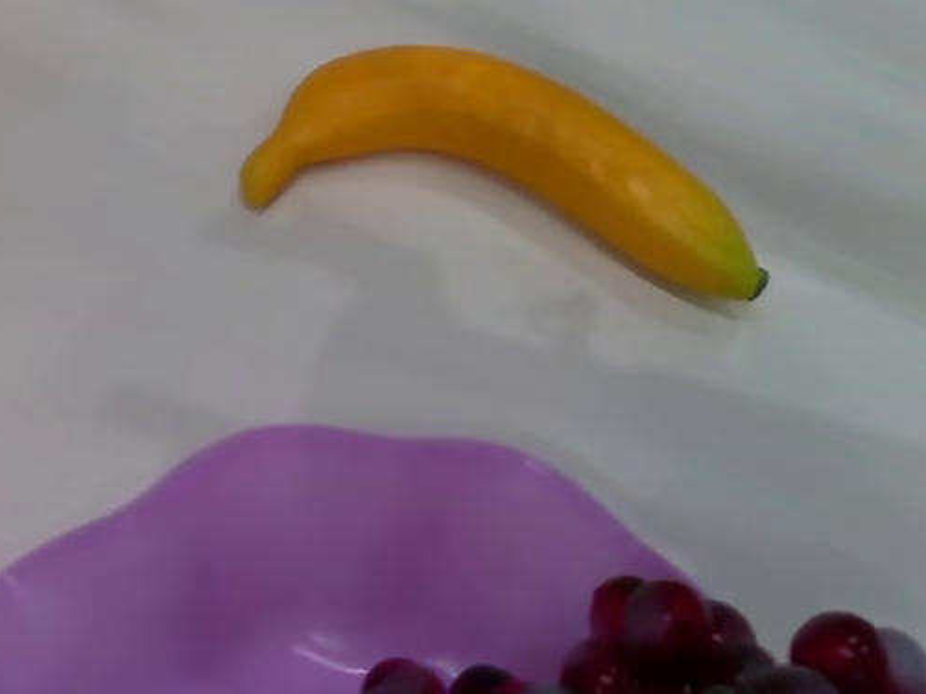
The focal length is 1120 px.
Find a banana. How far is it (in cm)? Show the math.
Position in the image: (474, 107)
Opposite edges: (284, 114), (719, 198)
Span in pixels = √((719 - 284)² + (198 - 114)²) = 443 px
Real span ≈ 14.2 cm
Depth = focal length × real span / span in pixels = 1120 × 14.2 / 443 = 35.9 cm
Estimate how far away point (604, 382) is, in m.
0.350
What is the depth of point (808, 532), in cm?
33.3
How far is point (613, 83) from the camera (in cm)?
42.5
